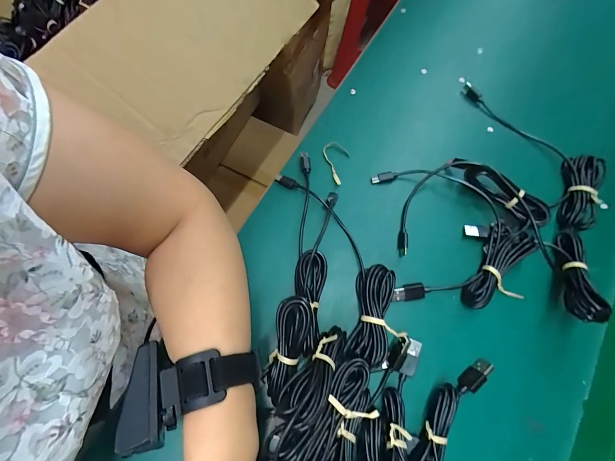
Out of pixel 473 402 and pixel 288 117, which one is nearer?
pixel 473 402

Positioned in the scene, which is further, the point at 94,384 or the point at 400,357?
the point at 400,357

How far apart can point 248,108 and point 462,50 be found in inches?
22.36

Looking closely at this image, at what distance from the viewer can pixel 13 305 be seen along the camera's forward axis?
0.151m

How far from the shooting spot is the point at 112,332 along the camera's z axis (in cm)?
21.0

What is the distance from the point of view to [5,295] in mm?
147

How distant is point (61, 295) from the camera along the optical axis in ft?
0.537

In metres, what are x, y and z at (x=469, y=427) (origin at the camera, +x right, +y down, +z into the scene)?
(0.145, 0.176, 0.275)

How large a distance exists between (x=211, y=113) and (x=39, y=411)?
0.373 metres

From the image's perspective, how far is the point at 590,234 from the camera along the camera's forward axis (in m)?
0.309

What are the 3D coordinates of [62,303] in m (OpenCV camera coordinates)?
(-0.132, 0.039, 0.165)

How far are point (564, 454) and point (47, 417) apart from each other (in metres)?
0.381

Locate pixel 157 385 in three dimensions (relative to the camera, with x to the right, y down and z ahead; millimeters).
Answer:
(-110, 113, 224)

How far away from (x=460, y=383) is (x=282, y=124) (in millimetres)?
1004

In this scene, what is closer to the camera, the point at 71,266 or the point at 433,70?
the point at 71,266

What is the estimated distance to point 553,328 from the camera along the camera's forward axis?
28.4 centimetres

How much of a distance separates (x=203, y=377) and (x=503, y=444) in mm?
261

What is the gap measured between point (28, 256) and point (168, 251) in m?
0.097

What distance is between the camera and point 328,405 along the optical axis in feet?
0.748

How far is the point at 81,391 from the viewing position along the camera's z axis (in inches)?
7.36

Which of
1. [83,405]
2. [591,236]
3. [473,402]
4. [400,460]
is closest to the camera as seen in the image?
[83,405]

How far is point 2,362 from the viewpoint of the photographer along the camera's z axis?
153 millimetres

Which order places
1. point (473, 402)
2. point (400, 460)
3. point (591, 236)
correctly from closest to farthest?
point (400, 460) → point (473, 402) → point (591, 236)
